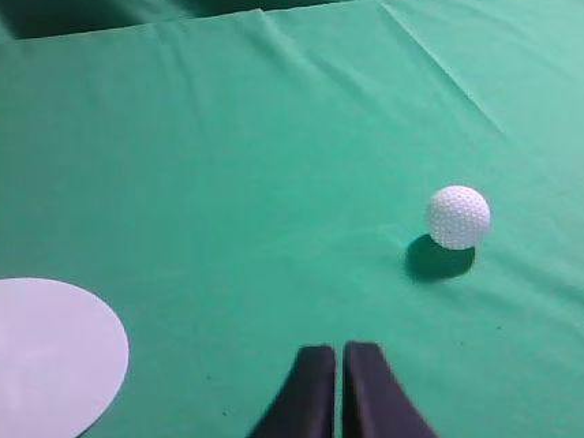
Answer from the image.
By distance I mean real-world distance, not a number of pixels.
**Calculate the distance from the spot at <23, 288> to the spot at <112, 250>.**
5.7 centimeters

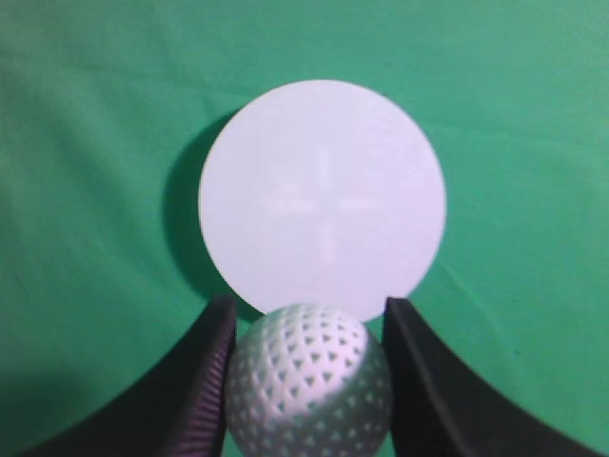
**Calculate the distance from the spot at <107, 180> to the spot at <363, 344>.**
18.2 centimeters

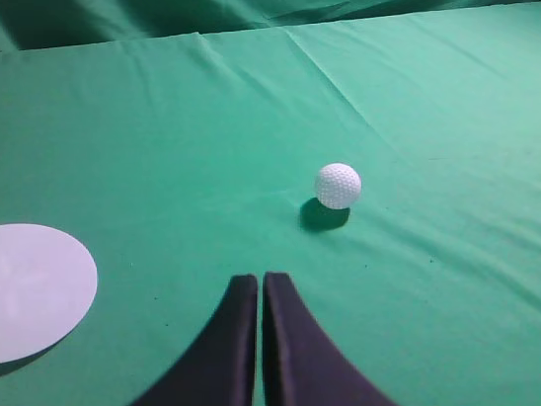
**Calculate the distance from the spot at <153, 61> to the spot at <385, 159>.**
32.4 centimeters

